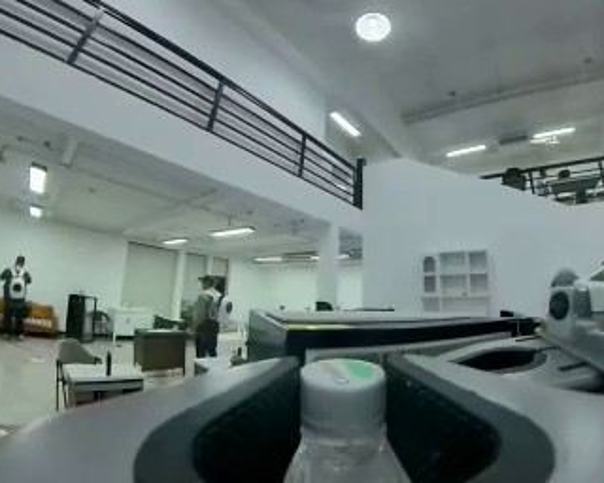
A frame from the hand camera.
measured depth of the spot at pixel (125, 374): 2190 millimeters.
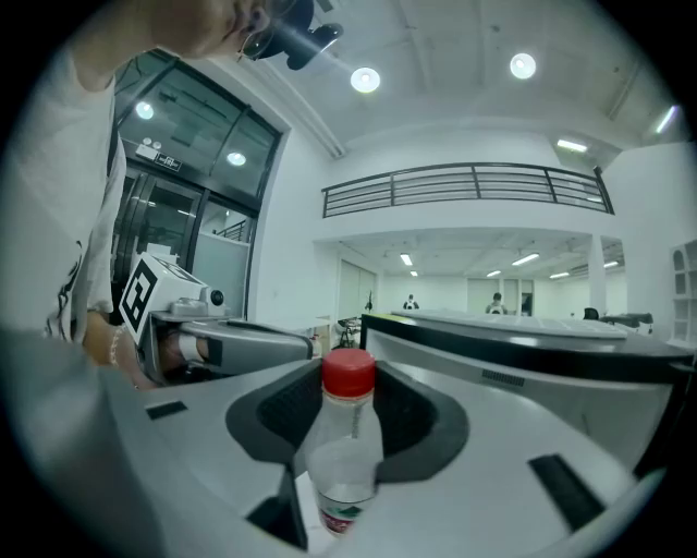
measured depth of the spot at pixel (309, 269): 3443 millimeters.
